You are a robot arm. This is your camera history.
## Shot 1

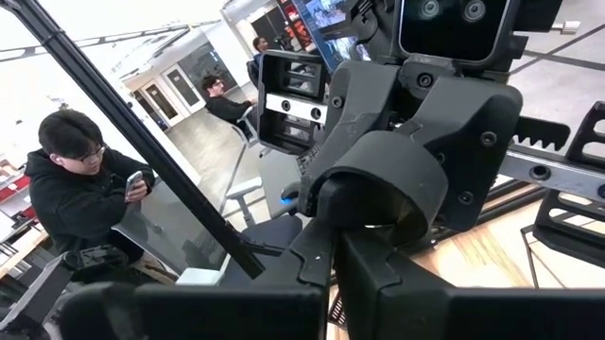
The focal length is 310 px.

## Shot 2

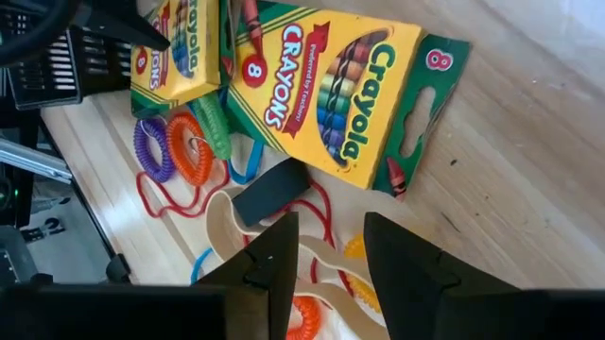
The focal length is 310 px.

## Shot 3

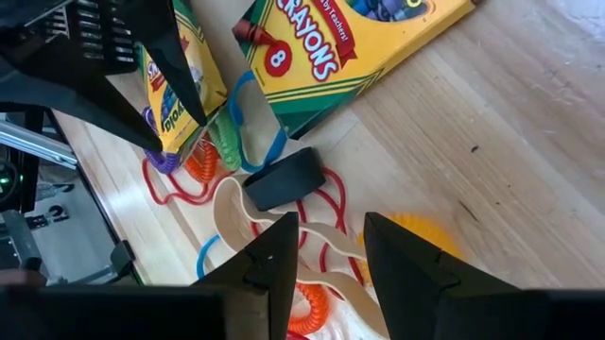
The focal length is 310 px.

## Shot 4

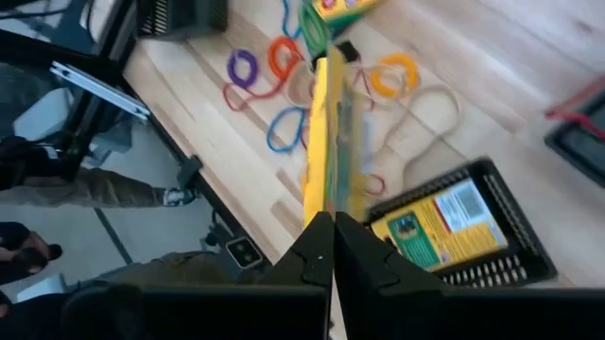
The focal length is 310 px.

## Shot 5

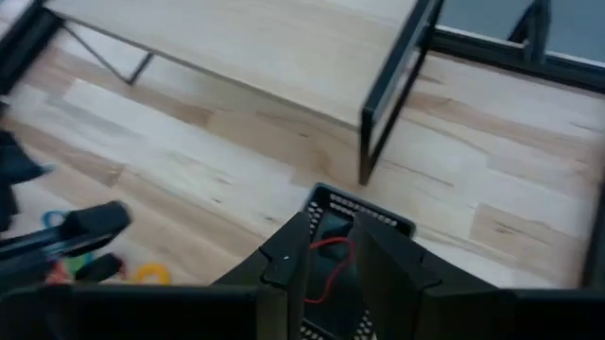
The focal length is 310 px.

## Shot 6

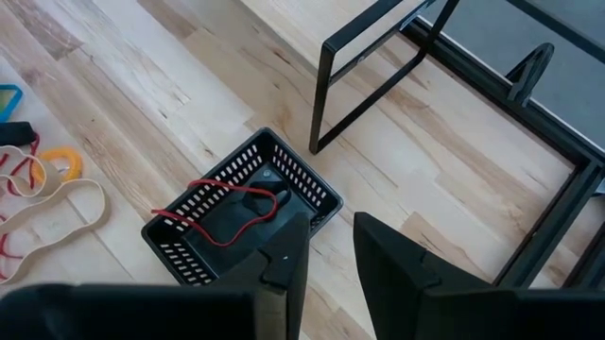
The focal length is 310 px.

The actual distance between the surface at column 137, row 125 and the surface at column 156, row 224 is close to 14.9 cm.
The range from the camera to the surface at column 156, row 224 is 28.1 cm.
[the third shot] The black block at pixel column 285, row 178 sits 15.7 cm from the camera.
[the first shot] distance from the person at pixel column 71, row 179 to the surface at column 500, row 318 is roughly 166.1 cm
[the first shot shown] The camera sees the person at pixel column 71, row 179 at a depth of 133.4 cm.
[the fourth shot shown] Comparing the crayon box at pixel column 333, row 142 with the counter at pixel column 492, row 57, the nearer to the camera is the crayon box.
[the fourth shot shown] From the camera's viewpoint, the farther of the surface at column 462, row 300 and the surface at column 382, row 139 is the surface at column 382, row 139.
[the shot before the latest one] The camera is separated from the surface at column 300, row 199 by 38.3 cm.
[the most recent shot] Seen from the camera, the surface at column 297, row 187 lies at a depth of 33.9 cm.
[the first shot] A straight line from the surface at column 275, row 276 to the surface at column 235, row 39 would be 549.2 cm long.
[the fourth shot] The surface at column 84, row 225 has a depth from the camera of 210.6 cm.
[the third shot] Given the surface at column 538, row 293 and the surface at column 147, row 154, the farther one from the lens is the surface at column 147, row 154.
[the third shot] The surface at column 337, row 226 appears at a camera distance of 16.9 cm.
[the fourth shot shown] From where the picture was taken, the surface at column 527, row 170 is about 29.3 cm away.
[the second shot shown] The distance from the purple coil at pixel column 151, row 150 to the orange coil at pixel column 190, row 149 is 6.1 cm.
